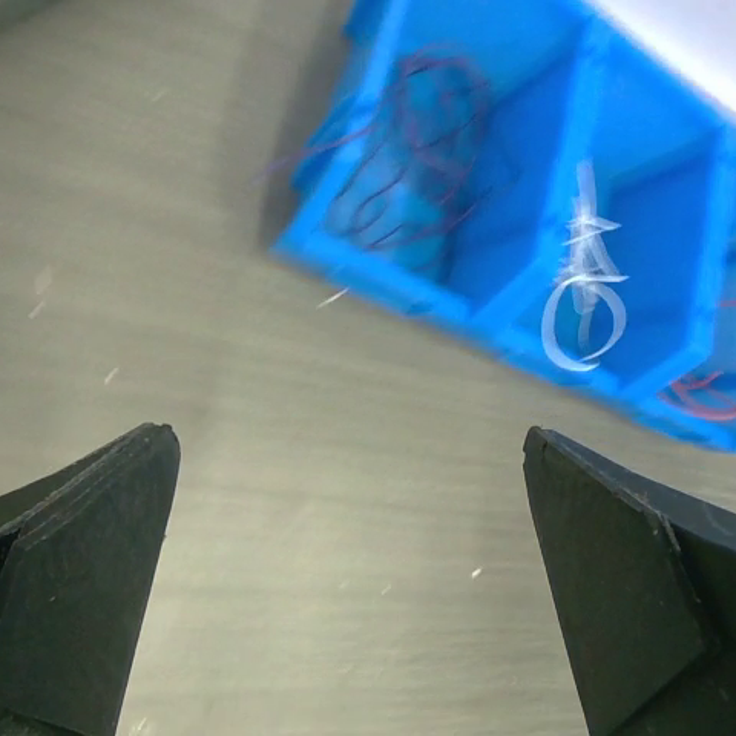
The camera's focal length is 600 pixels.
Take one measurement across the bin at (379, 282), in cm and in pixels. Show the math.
Real size ≈ 24.8 cm
Edges: (511, 364), (653, 58)
Size in pixels = sqrt((653 - 511)^2 + (364 - 58)^2) = 337 px
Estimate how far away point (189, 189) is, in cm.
39.4
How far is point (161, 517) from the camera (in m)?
0.139
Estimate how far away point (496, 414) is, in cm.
49.1
